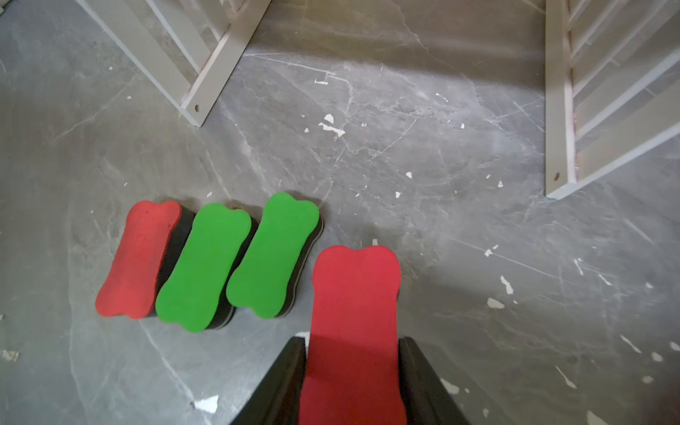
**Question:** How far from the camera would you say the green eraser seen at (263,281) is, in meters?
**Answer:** That's 0.144 m.

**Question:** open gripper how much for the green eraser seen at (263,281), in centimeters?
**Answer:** I'd estimate 3.6 cm.

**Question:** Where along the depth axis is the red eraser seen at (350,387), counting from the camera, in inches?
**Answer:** 3.2 in.

